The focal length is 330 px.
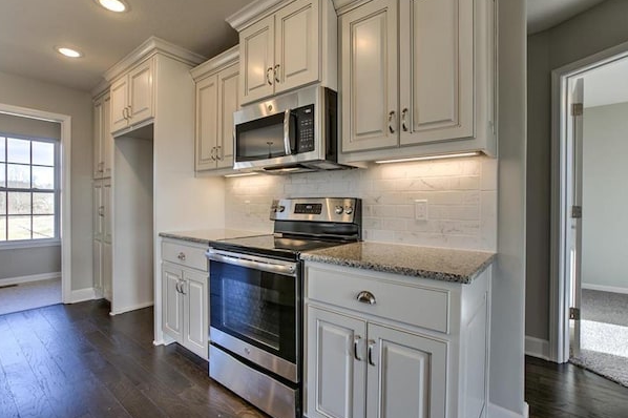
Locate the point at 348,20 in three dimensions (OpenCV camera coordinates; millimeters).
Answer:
(191, -1058, 1849)

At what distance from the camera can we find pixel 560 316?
2408mm

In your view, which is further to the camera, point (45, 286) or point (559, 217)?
point (45, 286)

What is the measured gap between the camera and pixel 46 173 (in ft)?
16.1

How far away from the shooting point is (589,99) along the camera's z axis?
4.05 metres

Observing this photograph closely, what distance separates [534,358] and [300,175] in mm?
2224

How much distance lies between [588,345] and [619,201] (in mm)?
2553

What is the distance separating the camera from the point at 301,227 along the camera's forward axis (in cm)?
233

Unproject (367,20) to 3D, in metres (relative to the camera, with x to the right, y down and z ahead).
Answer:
(0.28, -1.01, 1.77)

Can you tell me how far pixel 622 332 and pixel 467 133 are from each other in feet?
9.31

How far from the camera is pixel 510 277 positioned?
1657 millimetres

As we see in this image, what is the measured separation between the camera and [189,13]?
2.27m

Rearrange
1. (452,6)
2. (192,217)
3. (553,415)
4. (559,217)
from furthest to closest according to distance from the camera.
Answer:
(192,217)
(559,217)
(553,415)
(452,6)

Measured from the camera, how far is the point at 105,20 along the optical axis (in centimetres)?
236

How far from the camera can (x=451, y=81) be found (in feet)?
4.95

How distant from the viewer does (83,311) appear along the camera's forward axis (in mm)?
3451

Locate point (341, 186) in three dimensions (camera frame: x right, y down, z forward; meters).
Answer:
(0.19, -0.15, 2.25)

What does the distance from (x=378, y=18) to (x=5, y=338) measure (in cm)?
376

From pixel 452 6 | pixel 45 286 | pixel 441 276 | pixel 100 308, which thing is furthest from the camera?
pixel 45 286

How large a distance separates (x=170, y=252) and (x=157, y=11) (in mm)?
1733

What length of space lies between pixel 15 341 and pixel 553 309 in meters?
4.25

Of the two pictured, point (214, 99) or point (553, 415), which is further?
point (214, 99)
